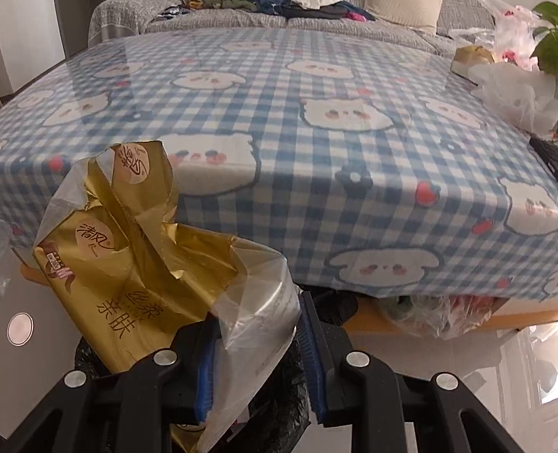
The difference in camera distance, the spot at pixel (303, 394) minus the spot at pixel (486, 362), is -27 centimeters.
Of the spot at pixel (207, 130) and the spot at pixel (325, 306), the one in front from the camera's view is the spot at pixel (207, 130).
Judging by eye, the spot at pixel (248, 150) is 24 centimeters from the camera.
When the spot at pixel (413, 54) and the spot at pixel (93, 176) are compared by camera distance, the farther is the spot at pixel (413, 54).
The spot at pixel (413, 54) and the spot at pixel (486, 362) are 77 centimeters apart.
